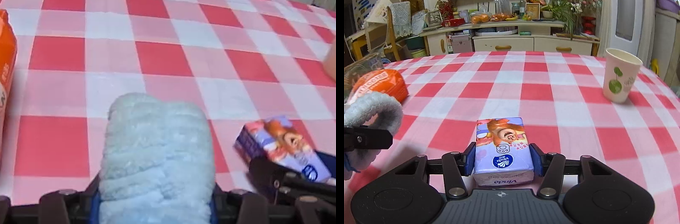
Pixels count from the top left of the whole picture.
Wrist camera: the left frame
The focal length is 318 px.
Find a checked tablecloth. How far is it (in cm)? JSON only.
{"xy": [157, 18], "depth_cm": 37.1}
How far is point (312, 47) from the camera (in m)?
0.425
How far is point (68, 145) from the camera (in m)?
0.219
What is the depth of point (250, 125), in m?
0.237
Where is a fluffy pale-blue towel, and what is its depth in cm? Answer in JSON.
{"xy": [157, 166], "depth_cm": 10.7}
